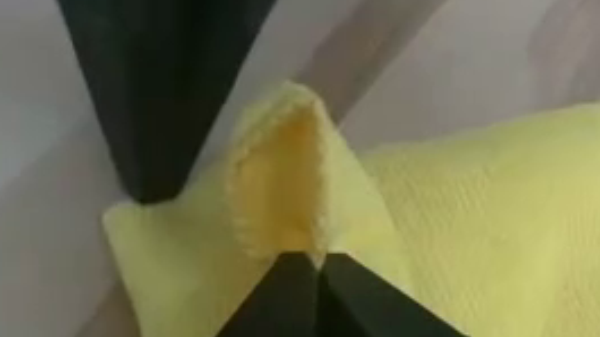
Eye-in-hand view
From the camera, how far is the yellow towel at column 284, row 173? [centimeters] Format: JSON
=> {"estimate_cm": 13.7}
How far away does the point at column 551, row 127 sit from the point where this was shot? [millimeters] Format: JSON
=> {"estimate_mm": 177}
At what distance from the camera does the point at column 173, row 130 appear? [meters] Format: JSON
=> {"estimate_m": 0.137}
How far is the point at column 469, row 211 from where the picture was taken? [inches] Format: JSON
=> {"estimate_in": 6.2}
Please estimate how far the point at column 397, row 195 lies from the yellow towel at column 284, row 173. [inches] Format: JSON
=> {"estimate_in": 1.2}
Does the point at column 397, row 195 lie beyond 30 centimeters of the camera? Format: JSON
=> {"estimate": false}
